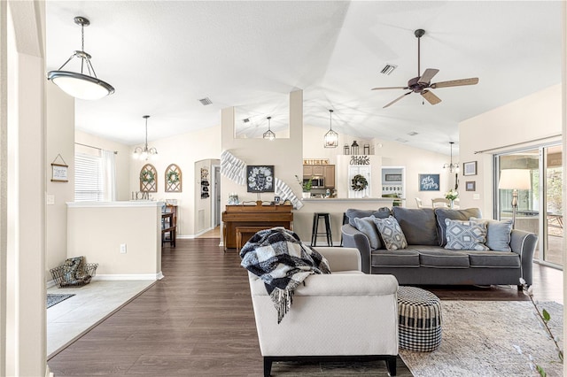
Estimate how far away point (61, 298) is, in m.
3.188
